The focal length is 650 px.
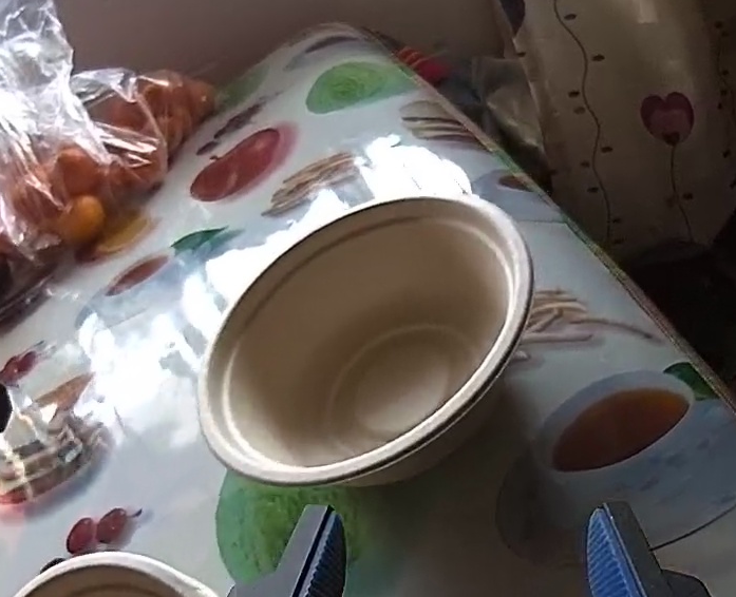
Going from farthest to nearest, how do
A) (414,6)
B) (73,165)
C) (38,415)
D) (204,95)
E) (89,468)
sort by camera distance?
(414,6), (204,95), (73,165), (38,415), (89,468)

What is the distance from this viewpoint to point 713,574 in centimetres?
15.7

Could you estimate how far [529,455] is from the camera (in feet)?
0.70

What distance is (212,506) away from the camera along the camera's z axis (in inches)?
10.22

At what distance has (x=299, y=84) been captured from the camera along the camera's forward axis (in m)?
0.54

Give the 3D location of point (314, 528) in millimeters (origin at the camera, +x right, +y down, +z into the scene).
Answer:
(-10, 39, 107)

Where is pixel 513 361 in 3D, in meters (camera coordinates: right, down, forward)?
(0.056, 0.024, 0.244)

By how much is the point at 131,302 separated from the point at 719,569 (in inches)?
14.44

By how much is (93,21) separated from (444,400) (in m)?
0.63

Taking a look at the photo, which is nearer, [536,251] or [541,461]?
[541,461]

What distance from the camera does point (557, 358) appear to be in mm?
237

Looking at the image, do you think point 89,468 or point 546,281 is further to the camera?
point 89,468

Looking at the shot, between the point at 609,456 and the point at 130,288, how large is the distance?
1.091 ft

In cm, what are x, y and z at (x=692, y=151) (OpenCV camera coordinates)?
(24.2, -11.7, 44.3)

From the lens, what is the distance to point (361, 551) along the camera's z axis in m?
0.22

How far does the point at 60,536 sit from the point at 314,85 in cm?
38.9

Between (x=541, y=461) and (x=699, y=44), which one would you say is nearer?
(x=541, y=461)

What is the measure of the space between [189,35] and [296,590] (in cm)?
69.5

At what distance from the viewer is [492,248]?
22.7 centimetres

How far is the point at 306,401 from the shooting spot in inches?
10.34

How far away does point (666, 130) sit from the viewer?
0.45 metres

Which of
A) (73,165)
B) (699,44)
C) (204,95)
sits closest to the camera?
(699,44)

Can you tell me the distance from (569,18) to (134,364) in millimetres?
386
